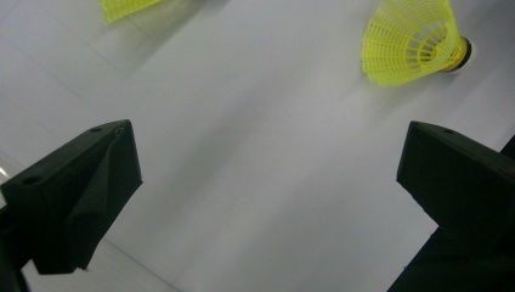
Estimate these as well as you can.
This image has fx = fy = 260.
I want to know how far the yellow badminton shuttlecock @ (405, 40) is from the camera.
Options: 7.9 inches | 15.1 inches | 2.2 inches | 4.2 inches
7.9 inches
